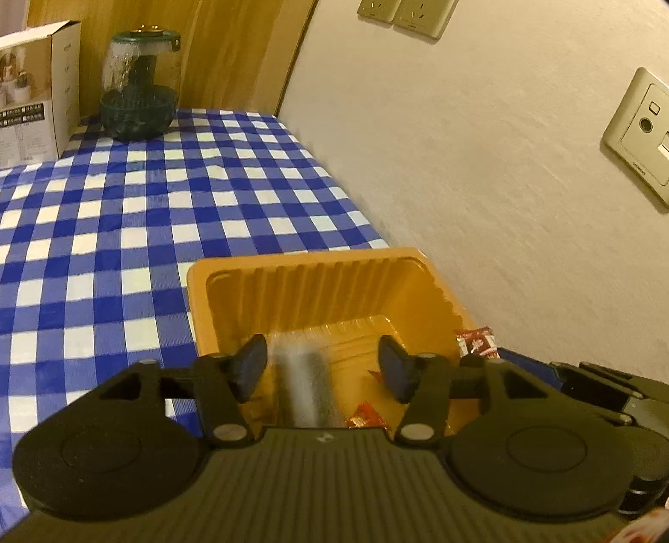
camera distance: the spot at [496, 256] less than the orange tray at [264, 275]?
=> No.
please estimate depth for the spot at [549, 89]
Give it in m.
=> Approx. 0.202 metres.
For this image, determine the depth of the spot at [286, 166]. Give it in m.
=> Approx. 0.452 metres.
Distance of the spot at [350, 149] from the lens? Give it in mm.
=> Approx. 436 millimetres.
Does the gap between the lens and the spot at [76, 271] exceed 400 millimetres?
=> No.
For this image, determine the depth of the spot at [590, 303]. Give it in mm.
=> Approx. 210 millimetres.
